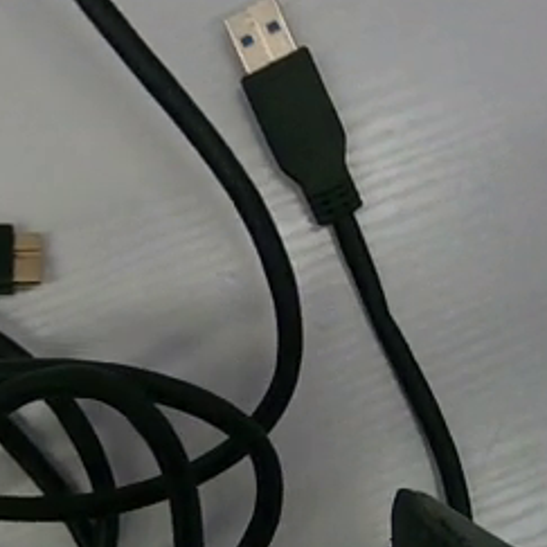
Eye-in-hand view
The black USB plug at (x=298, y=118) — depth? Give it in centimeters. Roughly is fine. The black USB plug at (x=298, y=118) sits about 19 centimeters away.
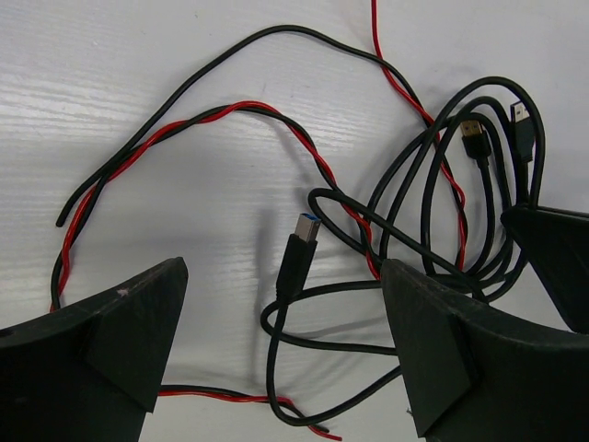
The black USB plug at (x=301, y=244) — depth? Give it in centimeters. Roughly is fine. The black USB plug at (x=301, y=244) sits about 19 centimeters away.
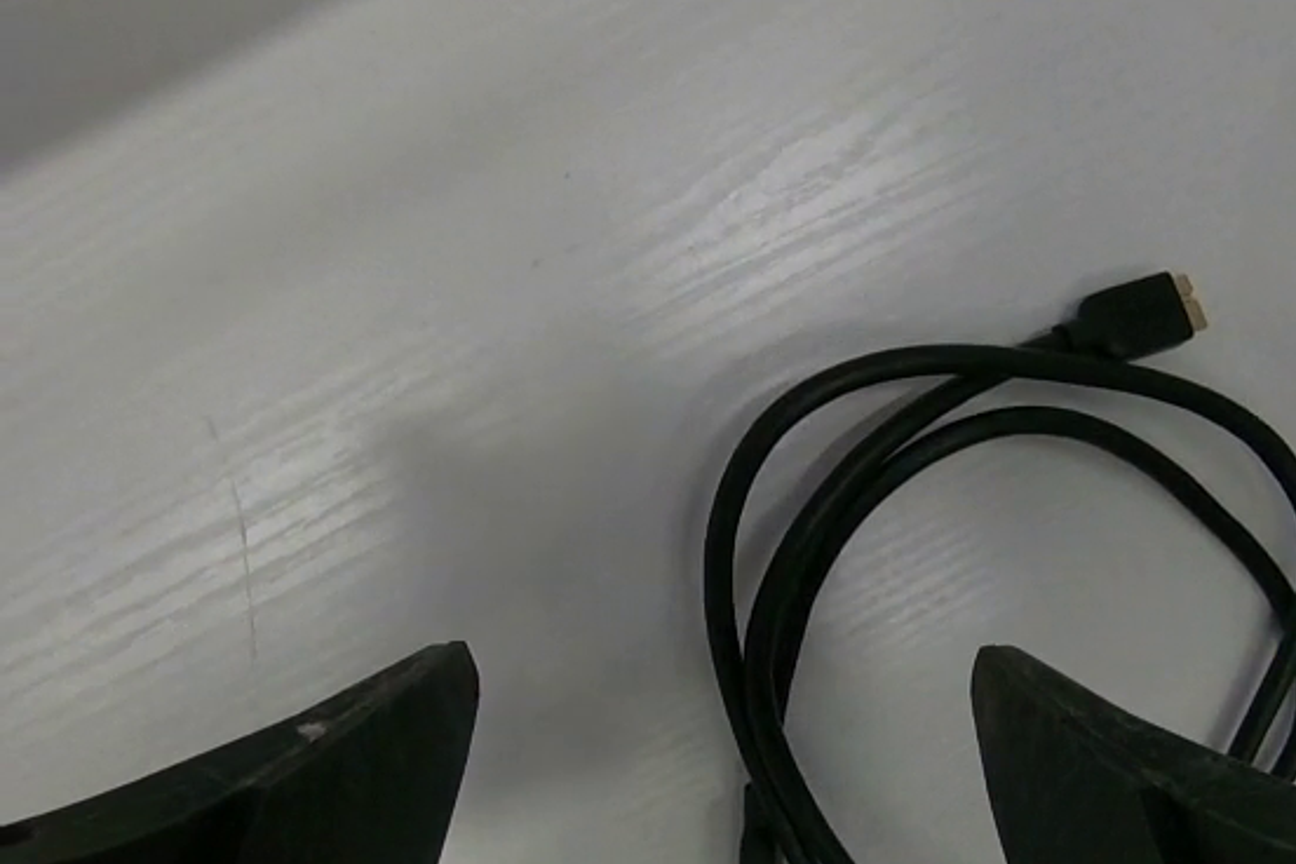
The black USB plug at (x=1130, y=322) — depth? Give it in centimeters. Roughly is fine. The black USB plug at (x=1130, y=322) sits about 18 centimeters away.
